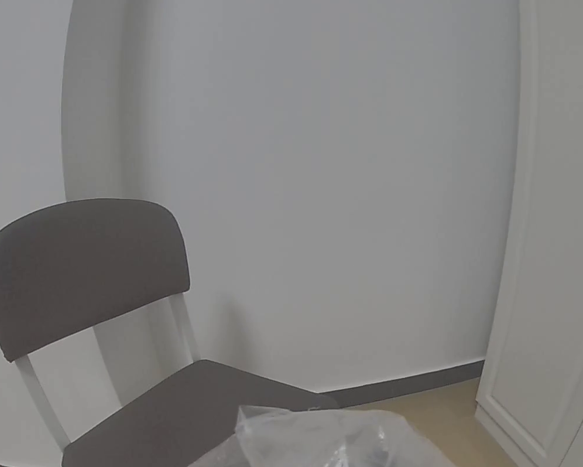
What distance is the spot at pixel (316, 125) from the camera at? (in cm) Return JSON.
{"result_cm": 84.3}
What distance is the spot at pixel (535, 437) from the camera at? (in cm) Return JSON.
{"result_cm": 51.7}
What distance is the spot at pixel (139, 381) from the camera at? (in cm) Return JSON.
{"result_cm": 74.3}
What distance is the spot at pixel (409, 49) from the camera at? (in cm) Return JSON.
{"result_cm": 81.4}
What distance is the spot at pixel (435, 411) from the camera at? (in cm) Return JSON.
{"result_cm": 90.0}
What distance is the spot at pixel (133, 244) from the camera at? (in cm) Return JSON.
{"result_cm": 55.5}
